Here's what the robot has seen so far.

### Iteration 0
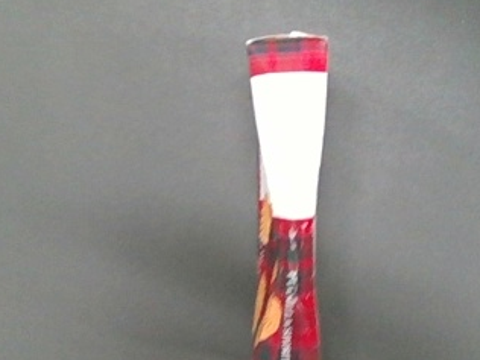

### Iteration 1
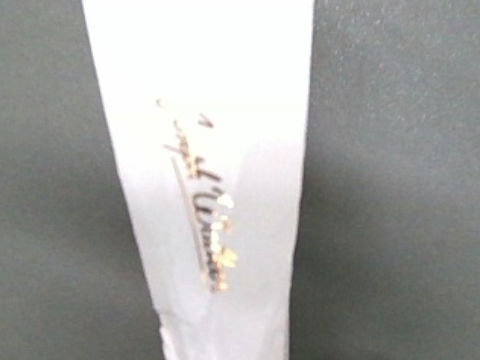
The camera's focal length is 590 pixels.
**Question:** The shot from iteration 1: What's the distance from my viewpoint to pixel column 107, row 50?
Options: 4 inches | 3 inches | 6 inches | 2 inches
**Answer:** 4 inches

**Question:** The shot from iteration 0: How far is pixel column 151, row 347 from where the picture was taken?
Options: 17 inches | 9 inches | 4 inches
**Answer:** 17 inches


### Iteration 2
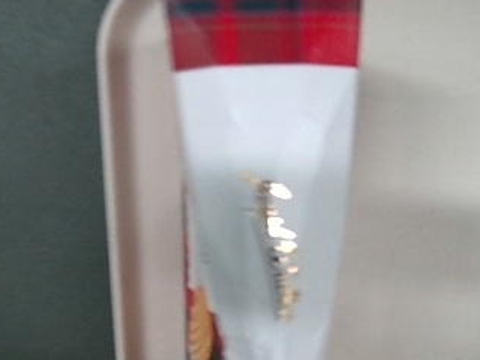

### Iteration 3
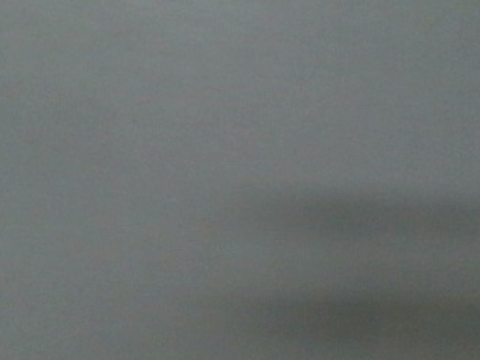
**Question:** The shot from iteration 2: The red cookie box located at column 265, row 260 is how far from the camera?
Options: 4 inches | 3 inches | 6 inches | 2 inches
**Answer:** 4 inches

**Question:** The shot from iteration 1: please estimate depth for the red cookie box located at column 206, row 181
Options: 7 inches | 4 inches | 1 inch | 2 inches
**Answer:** 4 inches

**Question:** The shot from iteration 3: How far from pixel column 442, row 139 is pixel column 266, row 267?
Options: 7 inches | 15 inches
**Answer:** 7 inches

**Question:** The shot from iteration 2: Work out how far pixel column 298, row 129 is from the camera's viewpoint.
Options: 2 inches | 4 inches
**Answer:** 4 inches

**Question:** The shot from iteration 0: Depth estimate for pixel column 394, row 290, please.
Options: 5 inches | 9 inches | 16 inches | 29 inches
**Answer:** 16 inches

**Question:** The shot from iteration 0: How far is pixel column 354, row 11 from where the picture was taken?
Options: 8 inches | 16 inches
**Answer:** 16 inches

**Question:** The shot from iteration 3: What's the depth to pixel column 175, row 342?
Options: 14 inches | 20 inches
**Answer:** 20 inches

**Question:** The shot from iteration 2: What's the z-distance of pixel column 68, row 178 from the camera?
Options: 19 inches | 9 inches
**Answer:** 9 inches

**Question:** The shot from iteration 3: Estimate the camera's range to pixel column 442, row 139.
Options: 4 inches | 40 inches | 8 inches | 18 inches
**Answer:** 18 inches

